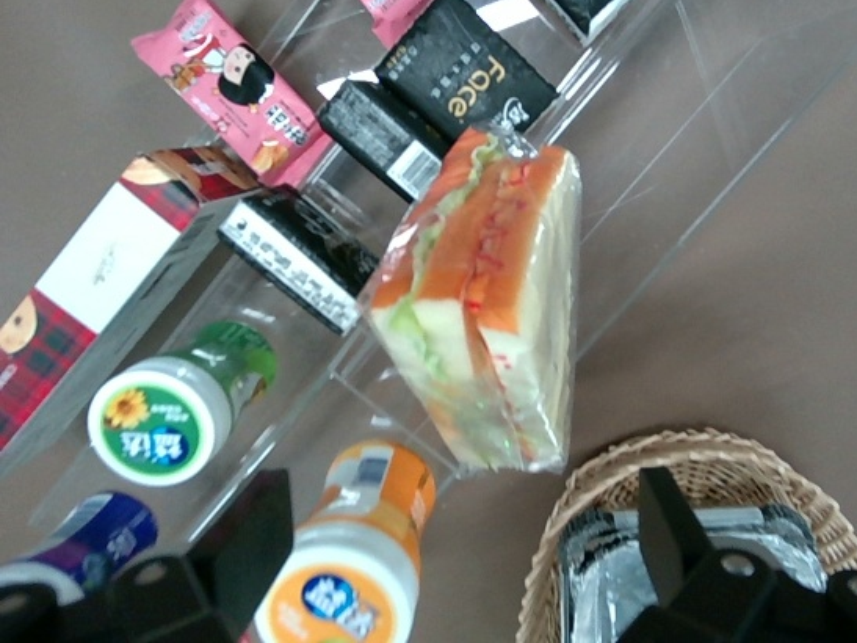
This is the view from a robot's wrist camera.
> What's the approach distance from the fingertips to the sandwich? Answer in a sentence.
Projected onto the approach axis, the distance from the fingertips to the sandwich comes to 0.4 inches.
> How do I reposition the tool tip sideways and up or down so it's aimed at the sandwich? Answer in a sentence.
In the plane perpendicular to the gripper's axis, the tool must move to align with the sandwich by 0.2 inches right and 1.6 inches up.
